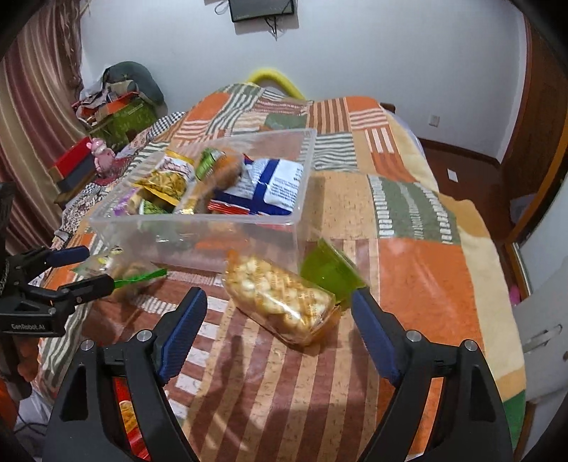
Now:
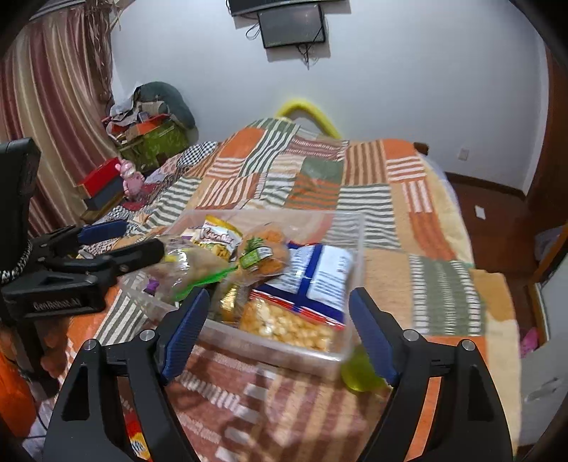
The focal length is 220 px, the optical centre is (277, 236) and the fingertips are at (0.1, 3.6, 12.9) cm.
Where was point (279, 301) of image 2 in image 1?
[236, 208]
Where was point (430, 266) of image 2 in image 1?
[391, 183]
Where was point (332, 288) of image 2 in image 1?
[287, 193]
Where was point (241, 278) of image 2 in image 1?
[198, 191]
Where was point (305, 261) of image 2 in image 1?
[260, 169]
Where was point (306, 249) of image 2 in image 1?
[261, 160]
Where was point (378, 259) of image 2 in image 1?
[337, 178]
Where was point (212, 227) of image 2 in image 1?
[171, 159]
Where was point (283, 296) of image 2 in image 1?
[240, 203]
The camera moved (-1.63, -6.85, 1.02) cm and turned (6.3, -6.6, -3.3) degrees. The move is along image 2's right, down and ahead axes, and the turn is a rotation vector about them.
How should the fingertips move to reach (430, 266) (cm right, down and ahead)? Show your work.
Same point in image 1: (391, 183)
Lens distortion: too large to triangulate
Depth by eye ≈ 22.0 cm
Right of the camera ≈ 18.7 cm
Down from the camera ≈ 3.8 cm
Offset = (right, down, depth) - fingertips = (18.7, 3.8, 22.0) - (0.1, 3.6, 12.9) = (18.6, 0.2, 9.1) cm
If I closed now, would that point be between the fingertips? no
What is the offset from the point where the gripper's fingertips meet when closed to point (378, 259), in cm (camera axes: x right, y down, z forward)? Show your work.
Same point in image 1: (337, 178)
Lens distortion: too large to triangulate
Depth by eye ≈ 25.2 cm
Right of the camera ≈ 12.5 cm
Down from the camera ≈ 2.9 cm
Offset = (right, down, depth) - fingertips = (12.5, 2.9, 25.2) - (0.1, 3.6, 12.9) = (12.4, -0.7, 12.3) cm
If I closed now, would that point be between the fingertips? no
